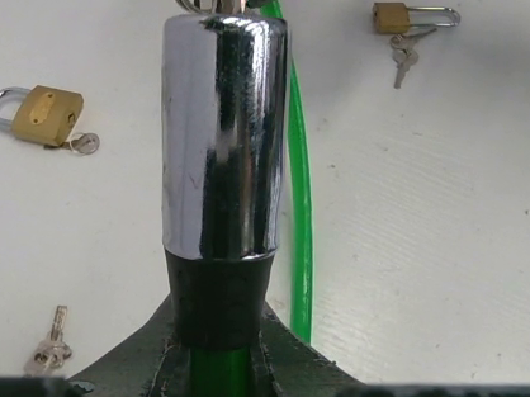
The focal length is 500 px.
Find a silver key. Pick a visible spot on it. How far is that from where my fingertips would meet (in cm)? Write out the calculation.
Where the fingertips would meet: at (220, 296), depth ~ 14.9 cm
Silver key: at (48, 358), depth ~ 30.5 cm
Ahead = object depth - fingertip depth = 30.5 - 14.9 = 15.6 cm
Right of the fingertips ~ -10.6 cm
Down from the fingertips ~ 5.7 cm
Total distance = sqrt(ahead**2 + right**2 + down**2) = sqrt(15.6**2 + (-10.6)**2 + 5.7**2) = 19.7 cm
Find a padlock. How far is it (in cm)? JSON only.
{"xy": [46, 117], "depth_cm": 38.0}
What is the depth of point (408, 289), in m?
0.321
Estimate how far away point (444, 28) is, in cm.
42.4
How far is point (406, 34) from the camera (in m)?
0.421
